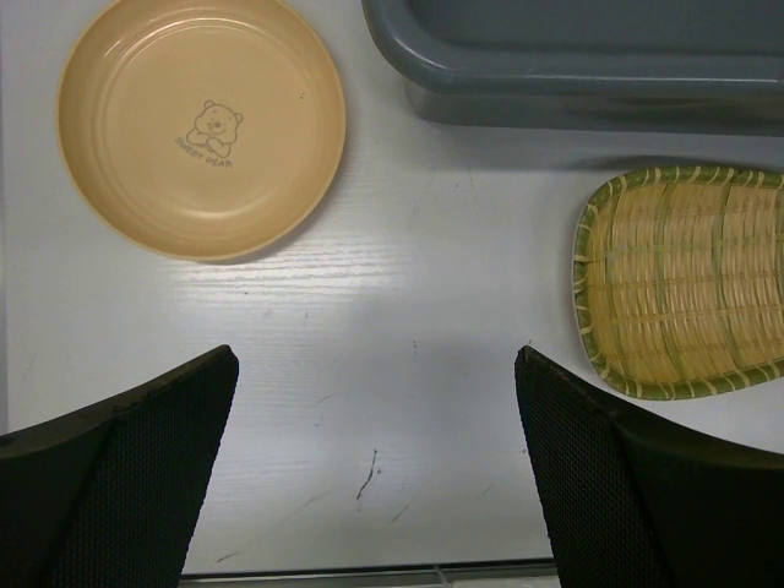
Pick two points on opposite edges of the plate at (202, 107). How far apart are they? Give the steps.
Physical size ≈ 19.4 cm
Opposite edges: (59, 130), (344, 130)
Size in the image = 344 - 59 = 285 px
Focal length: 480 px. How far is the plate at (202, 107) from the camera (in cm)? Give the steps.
Depth = focal length * physical size / size in the image = 480 * 19.4 / 285 = 32.7 cm
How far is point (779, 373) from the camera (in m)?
0.34
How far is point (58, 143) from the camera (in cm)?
31.8
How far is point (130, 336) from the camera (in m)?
0.35
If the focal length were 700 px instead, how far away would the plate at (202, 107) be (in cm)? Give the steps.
Depth = focal length * physical size / size in the image = 700 * 19.4 / 285 = 47.6 cm
